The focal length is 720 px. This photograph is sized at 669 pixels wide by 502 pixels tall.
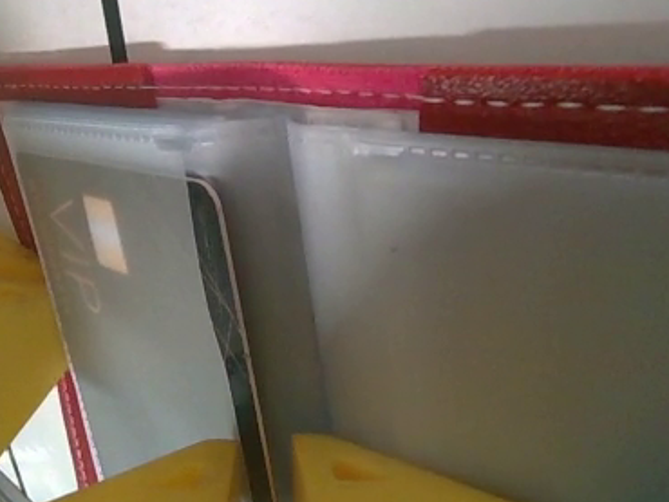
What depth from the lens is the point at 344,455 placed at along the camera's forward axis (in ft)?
0.276

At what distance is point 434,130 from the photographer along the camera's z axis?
6.7cm

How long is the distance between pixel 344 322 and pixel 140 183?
31mm

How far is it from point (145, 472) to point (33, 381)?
0.056m

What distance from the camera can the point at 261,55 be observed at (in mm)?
82

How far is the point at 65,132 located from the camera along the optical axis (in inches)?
3.78

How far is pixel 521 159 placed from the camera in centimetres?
6.3

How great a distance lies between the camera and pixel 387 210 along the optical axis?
72 mm

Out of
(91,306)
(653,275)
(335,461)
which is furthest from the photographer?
(91,306)

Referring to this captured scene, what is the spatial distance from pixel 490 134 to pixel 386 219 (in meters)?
0.014

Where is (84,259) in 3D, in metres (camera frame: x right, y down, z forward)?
(-0.039, 0.001, 0.107)

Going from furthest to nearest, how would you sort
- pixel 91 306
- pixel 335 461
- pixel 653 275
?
pixel 91 306 → pixel 335 461 → pixel 653 275

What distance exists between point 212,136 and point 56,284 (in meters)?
0.057

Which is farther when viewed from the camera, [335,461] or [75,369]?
[75,369]

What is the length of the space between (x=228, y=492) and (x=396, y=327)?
0.026 metres

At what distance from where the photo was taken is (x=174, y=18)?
89mm

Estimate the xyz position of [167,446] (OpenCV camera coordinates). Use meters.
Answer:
(-0.027, 0.031, 0.112)

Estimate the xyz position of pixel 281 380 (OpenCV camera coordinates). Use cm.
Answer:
(-0.7, 1.6, 8.9)

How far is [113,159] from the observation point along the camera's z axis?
0.298 feet

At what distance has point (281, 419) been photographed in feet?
0.300

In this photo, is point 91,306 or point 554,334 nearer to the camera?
point 554,334

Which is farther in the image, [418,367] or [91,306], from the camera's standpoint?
[91,306]

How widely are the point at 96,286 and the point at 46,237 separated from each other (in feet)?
0.049
